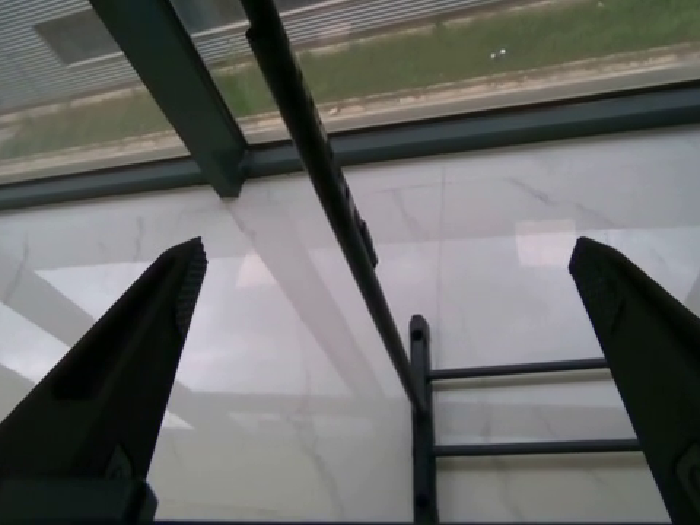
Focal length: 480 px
Question: what depth is point [667, 143] at
Answer: Roughly 1.25 m.

Question: i need the depth for point [498, 126]
Answer: 1.35 m or so.

Question: Guess how far point [518, 79] is from the lens.
Answer: Estimated at 1.29 m.

Question: I need to know if point [645, 47] is closer than 3 m to the camera. Yes or no?
Answer: Yes.

